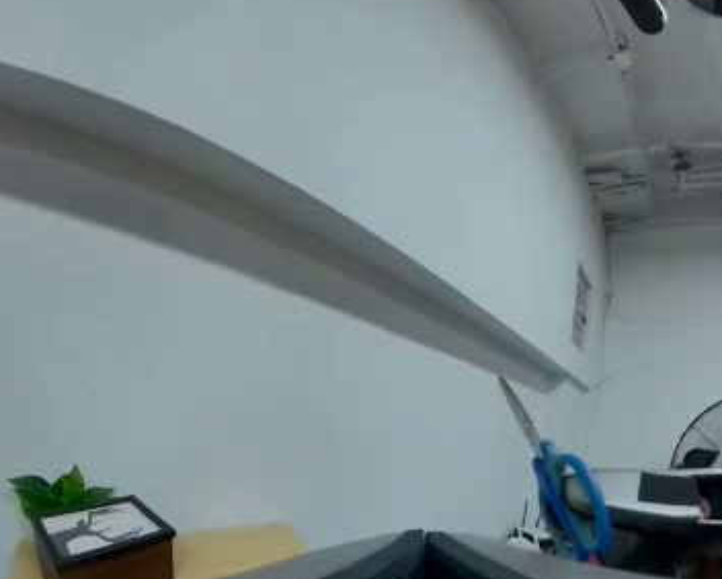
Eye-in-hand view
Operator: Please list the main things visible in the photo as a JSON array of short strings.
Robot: ["scissors", "green leaves", "box with a picture on top", "wall", "long ledge", "ceiling"]
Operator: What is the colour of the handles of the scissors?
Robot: The handles of the scissors are blue.
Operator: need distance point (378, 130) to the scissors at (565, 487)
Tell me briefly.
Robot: The distance is about 88.6cm.
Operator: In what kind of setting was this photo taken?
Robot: Indoors, in a room
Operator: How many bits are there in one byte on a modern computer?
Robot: Eight bits
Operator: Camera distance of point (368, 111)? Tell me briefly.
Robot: Point (368, 111) sits about 81.5cm away.
